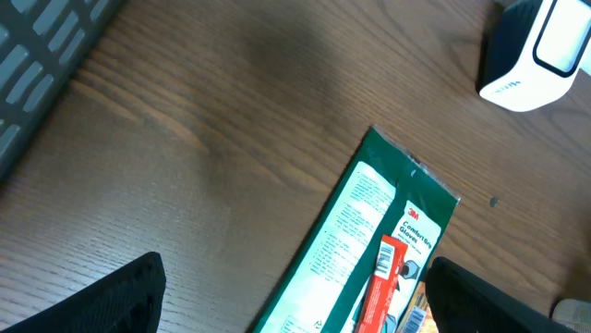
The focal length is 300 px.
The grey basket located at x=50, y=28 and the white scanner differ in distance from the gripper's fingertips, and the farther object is the white scanner.
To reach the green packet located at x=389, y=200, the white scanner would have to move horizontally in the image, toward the left.
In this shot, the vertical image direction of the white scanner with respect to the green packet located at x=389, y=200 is up.
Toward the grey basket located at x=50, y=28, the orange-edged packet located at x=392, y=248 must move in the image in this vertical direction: up.
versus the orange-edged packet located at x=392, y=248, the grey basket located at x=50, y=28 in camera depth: closer
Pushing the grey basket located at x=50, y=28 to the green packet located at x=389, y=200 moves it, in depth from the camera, farther
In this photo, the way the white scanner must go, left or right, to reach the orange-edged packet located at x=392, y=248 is left.
